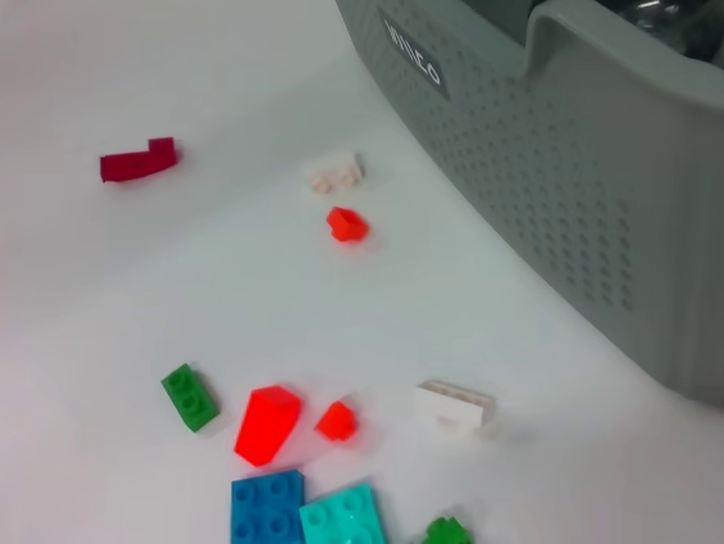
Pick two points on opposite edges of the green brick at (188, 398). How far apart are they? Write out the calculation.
True span ≈ 1.6 cm
Edges: (176, 407), (204, 388)
Apparent span = √((204 − 176)² + (407 − 388)²) = 34 px
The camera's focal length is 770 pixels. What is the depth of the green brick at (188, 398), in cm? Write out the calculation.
Depth = focal length × true span ÷ apparent span = 770 × 1.6 ÷ 34 = 36.2 cm
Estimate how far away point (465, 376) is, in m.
0.353
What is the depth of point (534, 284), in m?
0.368
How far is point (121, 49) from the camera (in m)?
0.578
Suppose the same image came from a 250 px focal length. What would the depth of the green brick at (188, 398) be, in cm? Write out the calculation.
Depth = focal length × true span ÷ apparent span = 250 × 1.6 ÷ 34 = 11.8 cm
